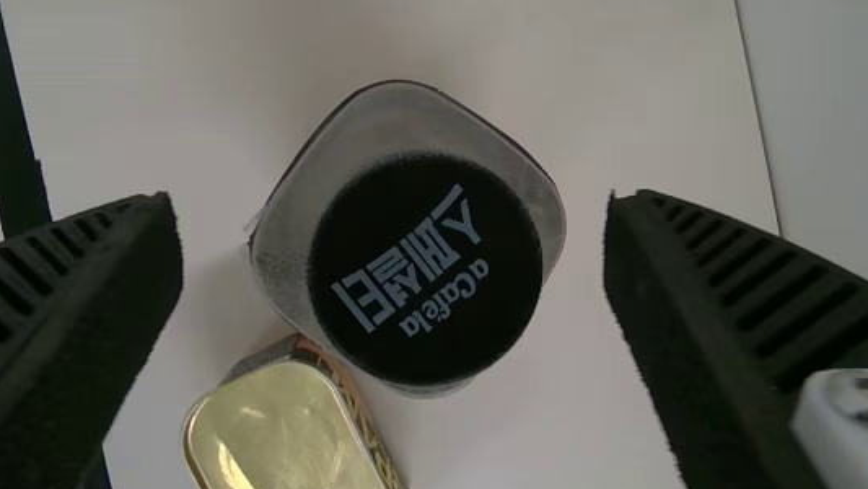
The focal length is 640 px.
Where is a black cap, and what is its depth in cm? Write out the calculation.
Position in the image: (425, 263)
Edges: (342, 352), (507, 187)
Size in the image = sqrt((507 - 342)**2 + (352 - 187)**2) = 233 px
Physical size ~ 3.8 cm
Depth = focal length * physical size / size in the image = 640 * 3.8 / 233 = 10.4 cm
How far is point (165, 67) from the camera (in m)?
0.258
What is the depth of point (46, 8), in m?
0.254
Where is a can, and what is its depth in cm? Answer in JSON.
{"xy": [292, 466], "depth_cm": 21.5}
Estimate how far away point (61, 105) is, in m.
0.255
